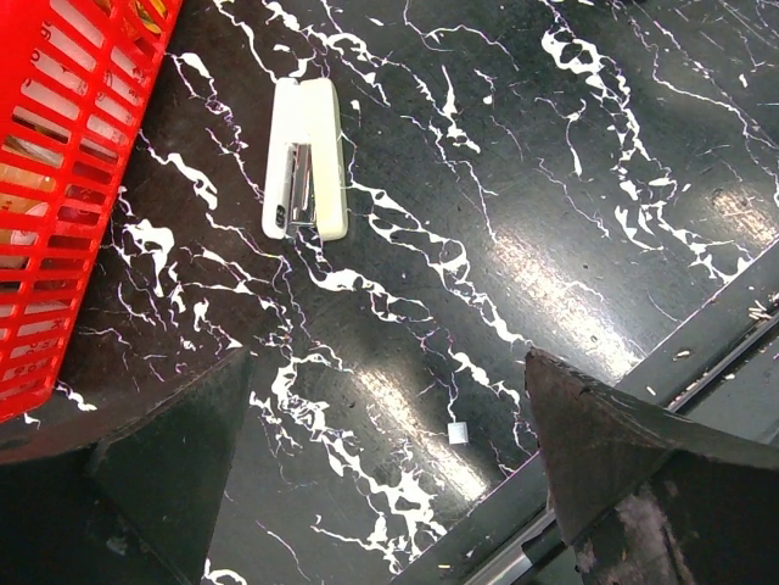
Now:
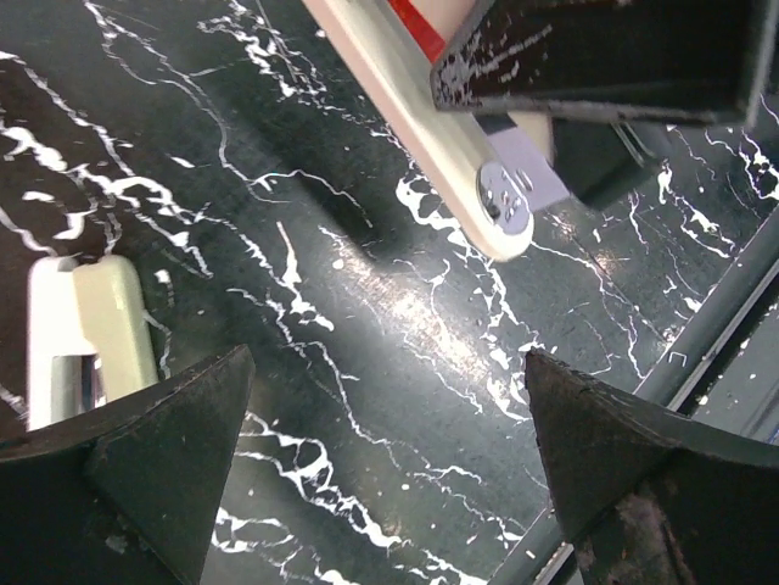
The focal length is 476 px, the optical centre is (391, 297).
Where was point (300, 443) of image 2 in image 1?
[445, 241]
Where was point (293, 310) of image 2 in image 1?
[449, 134]
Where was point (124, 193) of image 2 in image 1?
[335, 44]
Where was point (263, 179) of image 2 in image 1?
[433, 33]
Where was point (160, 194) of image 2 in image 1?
[358, 45]
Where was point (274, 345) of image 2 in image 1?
[431, 161]
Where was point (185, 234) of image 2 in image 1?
[373, 74]
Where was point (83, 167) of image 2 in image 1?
[310, 27]
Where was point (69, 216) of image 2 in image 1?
[299, 61]
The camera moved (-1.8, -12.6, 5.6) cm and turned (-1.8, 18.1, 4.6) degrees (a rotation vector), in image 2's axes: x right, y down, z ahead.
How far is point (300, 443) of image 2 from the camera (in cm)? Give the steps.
Same point in image 1: (445, 241)
Lens distortion: small
Corrected for the turn = (445, 241) rotated by (1.8, -18.1, -4.6) degrees = (288, 227)
Disparity in y = 227 − 443 = -216 px
Pixels from centre = 227 − 297 = -70 px
Depth = (focal length × move down − pixels from centre × move ahead) ÷ disparity = (476 × (-12.6) − (-70) × 5.6) ÷ (-216) = (-5997.6 − (-392)) ÷ (-216) = -5605.6 ÷ (-216) = 26.0 cm
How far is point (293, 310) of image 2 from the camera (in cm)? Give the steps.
Same point in image 1: (449, 134)
Lens distortion: small
Corrected for the turn = (449, 134) rotated by (1.8, -18.1, -4.6) degrees = (283, 116)
Disparity in y = 116 − 310 = -194 px
Pixels from centre = 116 − 297 = -181 px
Depth = (focal length × move down − pixels from centre × move ahead) ÷ disparity = (476 × (-12.6) − (-181) × 5.6) ÷ (-194) = (-5997.6 − (-1013.6)) ÷ (-194) = -4984 ÷ (-194) = 25.7 cm
